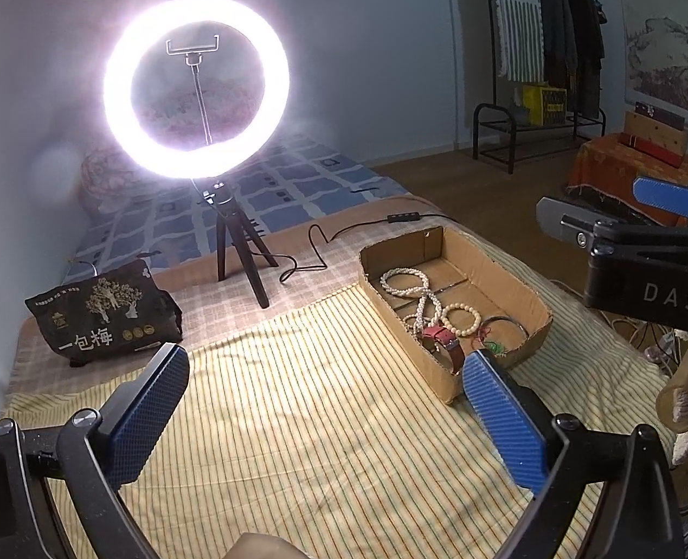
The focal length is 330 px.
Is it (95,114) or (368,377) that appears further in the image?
(95,114)

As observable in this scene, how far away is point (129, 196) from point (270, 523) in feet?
3.82

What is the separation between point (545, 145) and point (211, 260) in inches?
100.33

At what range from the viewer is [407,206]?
76.3cm

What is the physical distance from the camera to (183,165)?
0.41 m

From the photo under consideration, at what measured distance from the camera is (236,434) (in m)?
0.34

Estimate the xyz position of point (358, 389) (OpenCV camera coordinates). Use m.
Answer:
(0.018, 0.130, 0.380)

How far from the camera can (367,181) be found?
94.7 centimetres

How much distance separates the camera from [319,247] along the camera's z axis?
2.115ft

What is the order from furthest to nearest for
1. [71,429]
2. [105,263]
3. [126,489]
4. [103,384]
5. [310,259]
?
[105,263], [310,259], [103,384], [126,489], [71,429]

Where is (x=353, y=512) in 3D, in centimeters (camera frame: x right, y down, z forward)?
(1.3, 22.3, 26.3)

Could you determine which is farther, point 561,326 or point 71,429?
point 561,326

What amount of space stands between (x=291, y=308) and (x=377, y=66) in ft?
5.63

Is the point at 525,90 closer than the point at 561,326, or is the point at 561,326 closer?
the point at 561,326

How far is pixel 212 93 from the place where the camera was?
0.37 meters

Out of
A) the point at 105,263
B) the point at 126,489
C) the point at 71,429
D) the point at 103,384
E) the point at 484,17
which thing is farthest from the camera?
the point at 484,17

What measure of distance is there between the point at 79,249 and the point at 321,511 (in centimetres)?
103.3

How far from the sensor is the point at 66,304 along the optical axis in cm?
36.8

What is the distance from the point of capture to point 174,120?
37.0cm

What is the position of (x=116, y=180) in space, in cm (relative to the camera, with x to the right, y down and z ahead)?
(-80.9, -33.9, 95.2)

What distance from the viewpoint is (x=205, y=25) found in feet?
1.00

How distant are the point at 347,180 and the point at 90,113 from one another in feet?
3.85

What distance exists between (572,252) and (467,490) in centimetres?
115.6
